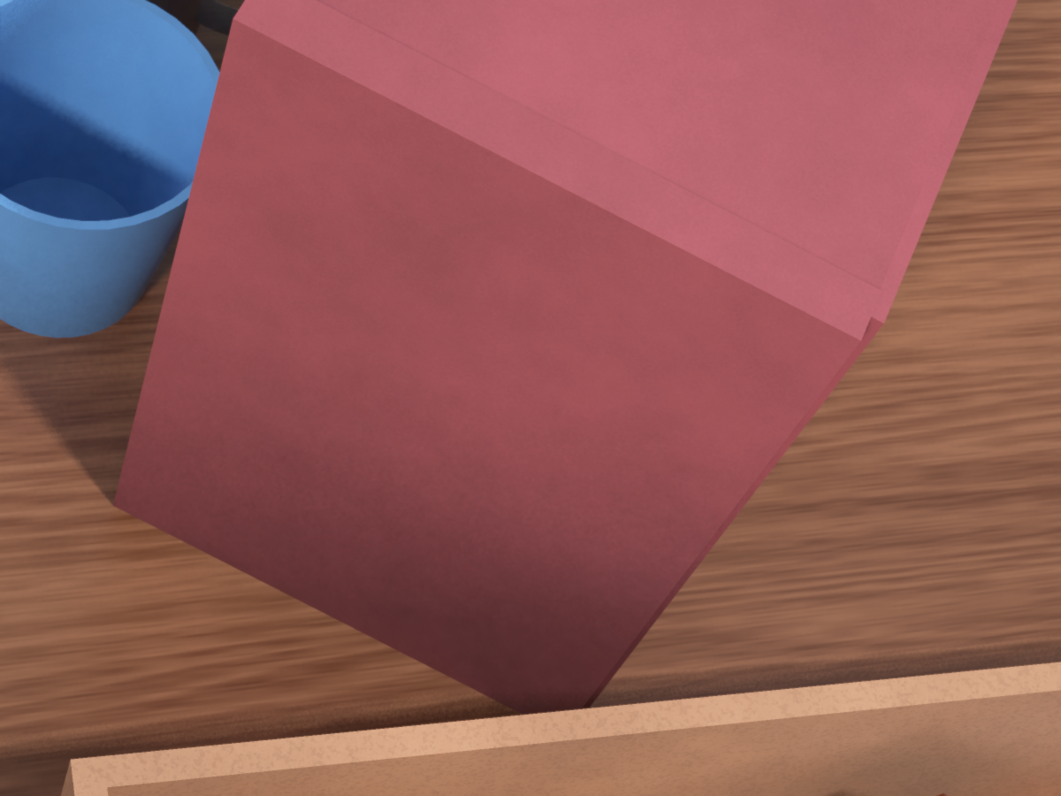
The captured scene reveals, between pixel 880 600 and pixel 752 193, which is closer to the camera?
pixel 752 193

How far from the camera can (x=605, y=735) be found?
27.08 inches

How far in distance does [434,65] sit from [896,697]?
24.4 cm

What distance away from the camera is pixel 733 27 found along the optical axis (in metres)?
0.617

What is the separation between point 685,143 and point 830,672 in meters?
0.304

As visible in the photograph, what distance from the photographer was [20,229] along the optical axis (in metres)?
0.757

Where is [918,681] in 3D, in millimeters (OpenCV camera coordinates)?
(112, 82, 720)

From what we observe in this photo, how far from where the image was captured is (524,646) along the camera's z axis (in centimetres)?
77.7

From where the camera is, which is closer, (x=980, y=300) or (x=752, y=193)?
(x=752, y=193)

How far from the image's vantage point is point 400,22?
0.593 meters

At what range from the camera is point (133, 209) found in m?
0.857

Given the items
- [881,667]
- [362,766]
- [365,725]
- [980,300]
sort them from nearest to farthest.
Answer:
[362,766] < [365,725] < [881,667] < [980,300]

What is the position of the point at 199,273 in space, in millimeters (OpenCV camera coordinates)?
(-90, -34, 677)

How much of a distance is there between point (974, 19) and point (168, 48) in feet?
0.920

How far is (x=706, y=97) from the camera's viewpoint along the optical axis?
605mm

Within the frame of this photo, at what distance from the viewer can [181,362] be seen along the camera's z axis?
0.720 metres

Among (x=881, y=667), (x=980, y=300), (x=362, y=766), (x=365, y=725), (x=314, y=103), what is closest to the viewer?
(x=314, y=103)

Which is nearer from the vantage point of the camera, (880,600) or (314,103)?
(314,103)

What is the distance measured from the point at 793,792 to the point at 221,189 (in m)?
0.275

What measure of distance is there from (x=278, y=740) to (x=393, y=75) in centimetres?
18.8

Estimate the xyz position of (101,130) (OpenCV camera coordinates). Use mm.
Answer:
(-144, -90, 840)

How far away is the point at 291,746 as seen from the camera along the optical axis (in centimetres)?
66.4

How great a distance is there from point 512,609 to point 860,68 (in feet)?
0.722
